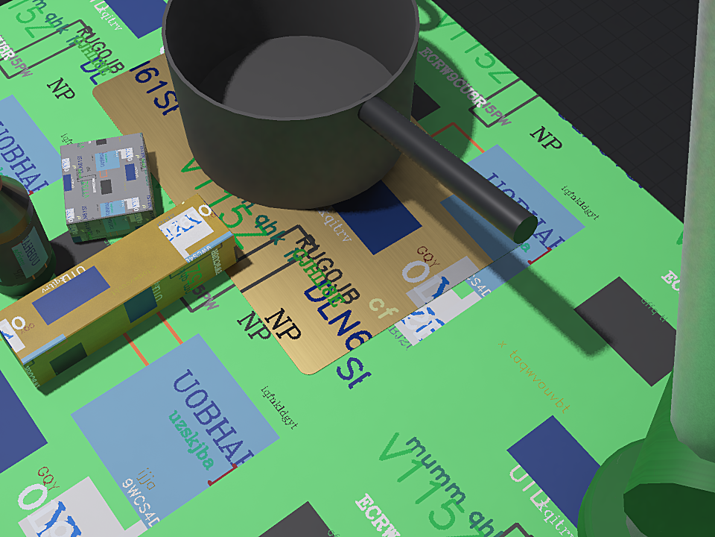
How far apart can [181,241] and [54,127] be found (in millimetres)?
197

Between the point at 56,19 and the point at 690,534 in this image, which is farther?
the point at 56,19

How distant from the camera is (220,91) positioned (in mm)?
938

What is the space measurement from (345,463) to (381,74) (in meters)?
0.365

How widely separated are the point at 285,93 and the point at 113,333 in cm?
27.0

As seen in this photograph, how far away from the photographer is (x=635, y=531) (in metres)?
0.682

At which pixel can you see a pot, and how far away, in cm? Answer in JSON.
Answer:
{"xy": [305, 80], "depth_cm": 94.4}

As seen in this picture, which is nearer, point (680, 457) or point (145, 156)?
point (680, 457)

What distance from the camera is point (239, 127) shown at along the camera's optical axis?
0.794m

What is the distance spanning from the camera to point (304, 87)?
94.0 cm

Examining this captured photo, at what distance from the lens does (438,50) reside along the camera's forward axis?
0.970 meters

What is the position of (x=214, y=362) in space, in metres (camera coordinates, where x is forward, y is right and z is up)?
(0.801, -0.107, -0.070)

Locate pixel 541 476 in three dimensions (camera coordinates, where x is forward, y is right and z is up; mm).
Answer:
(752, 129, -146)

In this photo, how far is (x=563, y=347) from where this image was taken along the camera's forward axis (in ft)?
2.648

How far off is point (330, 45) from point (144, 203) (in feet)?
0.793

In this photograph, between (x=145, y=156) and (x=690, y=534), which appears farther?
(x=145, y=156)

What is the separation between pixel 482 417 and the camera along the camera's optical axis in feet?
2.548

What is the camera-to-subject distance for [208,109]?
0.795m
